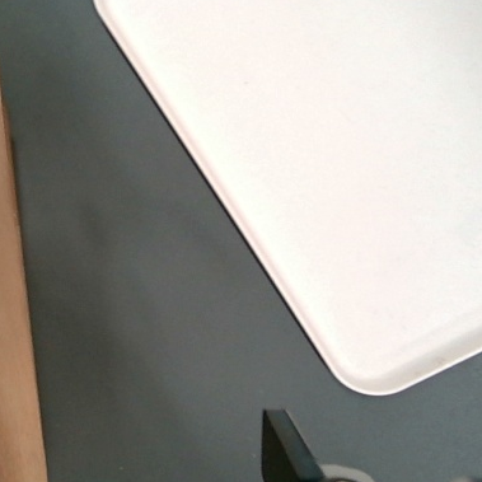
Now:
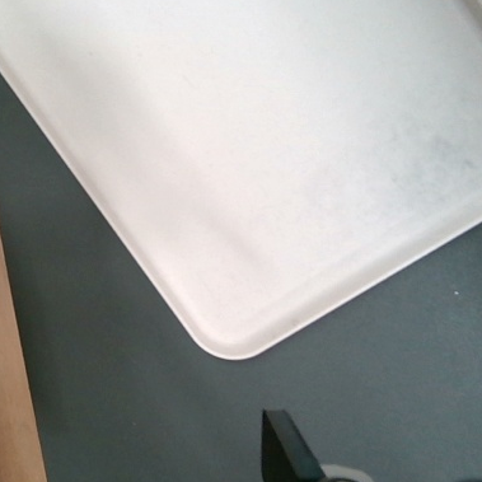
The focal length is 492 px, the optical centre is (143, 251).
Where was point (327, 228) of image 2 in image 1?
[480, 268]
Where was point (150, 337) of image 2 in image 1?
[283, 368]
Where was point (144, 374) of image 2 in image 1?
[272, 406]
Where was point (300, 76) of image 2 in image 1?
[463, 118]
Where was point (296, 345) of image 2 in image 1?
[438, 384]
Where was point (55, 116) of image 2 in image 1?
[205, 143]
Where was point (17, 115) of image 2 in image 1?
[164, 140]
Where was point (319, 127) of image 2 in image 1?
[479, 168]
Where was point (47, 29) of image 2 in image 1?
[205, 59]
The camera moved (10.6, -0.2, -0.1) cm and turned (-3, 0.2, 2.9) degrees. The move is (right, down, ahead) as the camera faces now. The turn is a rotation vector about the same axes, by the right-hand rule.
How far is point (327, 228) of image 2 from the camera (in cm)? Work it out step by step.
In image 1: (480, 268)
Lens distortion: small
Without the rotation = (480, 268) rotated by (3, -0.2, -2.9) degrees = (477, 225)
Disparity in x = 477 - 327 = 150 px
Pixels from centre = 477 - 143 = 334 px
Depth = (focal length * move right - pixels from centre * move ahead) / disparity = (492 * 10.6 - 334 * (-0.1)) / 150 = (5215.2 - (-33.4)) / 150 = 5248.6 / 150 = 35.0 cm
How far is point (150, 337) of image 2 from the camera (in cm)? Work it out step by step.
In image 1: (283, 368)
Lens distortion: small
Without the rotation = (283, 368) rotated by (3, -0.2, -2.9) degrees = (285, 334)
Disparity in x = 285 - 150 = 135 px
Pixels from centre = 285 - 143 = 142 px
Depth = (focal length * move right - pixels from centre * move ahead) / disparity = (492 * 10.6 - 142 * (-0.1)) / 135 = (5215.2 - (-14.2)) / 135 = 5229.4 / 135 = 38.7 cm
